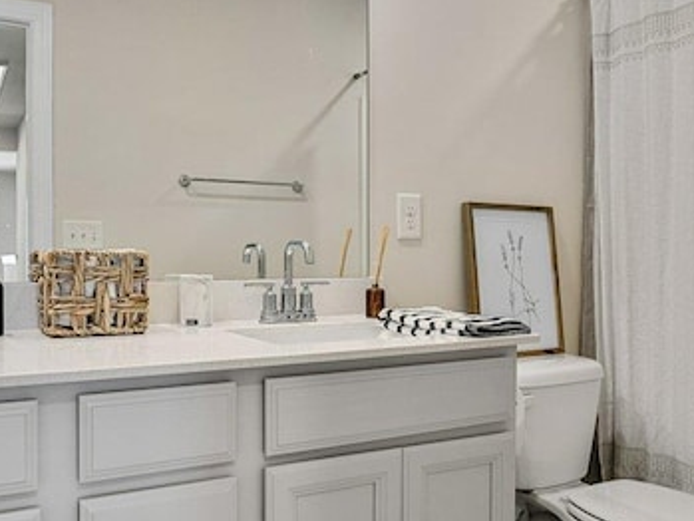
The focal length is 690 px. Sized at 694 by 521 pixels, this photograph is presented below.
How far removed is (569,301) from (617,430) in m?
0.44

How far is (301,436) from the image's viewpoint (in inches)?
49.1

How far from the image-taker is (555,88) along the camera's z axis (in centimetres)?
239

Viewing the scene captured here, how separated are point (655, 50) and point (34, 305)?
1928mm

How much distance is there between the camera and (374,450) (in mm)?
1333

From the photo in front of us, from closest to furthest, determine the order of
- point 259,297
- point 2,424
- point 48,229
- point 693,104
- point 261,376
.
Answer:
point 2,424, point 261,376, point 48,229, point 259,297, point 693,104

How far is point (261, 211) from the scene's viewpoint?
1.80 m

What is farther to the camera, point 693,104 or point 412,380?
point 693,104

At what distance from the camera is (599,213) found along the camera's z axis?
2.37m

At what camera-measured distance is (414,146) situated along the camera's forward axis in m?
2.05

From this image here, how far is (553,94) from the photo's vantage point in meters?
2.39

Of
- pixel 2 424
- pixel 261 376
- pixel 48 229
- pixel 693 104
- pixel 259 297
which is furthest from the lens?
pixel 693 104

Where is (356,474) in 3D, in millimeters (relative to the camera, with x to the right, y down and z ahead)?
(14, 398, 1301)

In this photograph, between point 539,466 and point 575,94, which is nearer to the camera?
point 539,466

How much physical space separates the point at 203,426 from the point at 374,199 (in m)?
0.99

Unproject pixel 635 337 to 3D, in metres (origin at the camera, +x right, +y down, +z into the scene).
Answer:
(0.89, 0.24, 2.26)

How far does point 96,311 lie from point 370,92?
0.99 meters

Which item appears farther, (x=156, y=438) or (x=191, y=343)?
(x=191, y=343)

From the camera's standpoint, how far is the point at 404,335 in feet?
5.12

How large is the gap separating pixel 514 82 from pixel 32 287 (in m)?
1.60

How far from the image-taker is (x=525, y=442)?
76.6 inches

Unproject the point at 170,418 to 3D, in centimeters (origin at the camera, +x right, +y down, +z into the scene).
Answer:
(-29, 26, 111)

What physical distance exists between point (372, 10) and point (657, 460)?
5.18 feet
